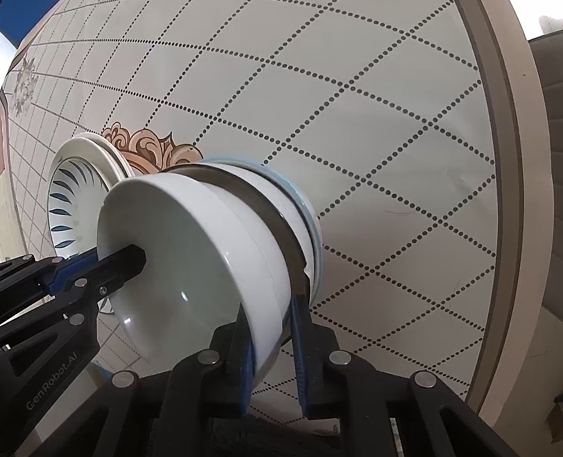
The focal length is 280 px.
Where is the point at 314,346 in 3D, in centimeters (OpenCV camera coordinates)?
(1.1, 3.8, 8.5)

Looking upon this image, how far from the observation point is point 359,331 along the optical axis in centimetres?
20.2

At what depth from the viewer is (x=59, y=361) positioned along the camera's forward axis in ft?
0.226

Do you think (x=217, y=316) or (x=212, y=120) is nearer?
(x=217, y=316)

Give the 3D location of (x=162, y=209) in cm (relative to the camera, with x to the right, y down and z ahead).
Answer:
(-6.0, -1.0, 13.4)

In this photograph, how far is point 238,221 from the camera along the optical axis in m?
0.101

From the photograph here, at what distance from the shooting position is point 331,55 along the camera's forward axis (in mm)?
156

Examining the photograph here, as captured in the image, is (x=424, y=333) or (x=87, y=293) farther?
(x=424, y=333)

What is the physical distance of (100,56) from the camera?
22.0 cm

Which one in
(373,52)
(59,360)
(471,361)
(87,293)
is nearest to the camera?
(59,360)

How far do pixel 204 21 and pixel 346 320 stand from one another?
0.264m

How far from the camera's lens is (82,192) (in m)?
0.241

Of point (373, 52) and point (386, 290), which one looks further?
point (386, 290)

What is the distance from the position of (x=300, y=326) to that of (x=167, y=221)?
0.088 metres

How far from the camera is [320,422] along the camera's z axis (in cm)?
24.4

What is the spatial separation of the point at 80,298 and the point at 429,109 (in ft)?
0.708

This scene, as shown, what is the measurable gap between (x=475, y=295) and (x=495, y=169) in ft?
0.292

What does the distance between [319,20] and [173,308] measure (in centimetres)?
21.1

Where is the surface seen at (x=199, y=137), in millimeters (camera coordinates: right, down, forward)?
(-63, -71, 204)

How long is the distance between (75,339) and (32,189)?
450 millimetres

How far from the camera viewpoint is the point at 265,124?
0.606 feet

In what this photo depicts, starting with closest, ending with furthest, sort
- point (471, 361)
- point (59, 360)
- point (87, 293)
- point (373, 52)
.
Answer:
point (59, 360) → point (87, 293) → point (373, 52) → point (471, 361)

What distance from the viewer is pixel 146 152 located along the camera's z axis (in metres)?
0.226
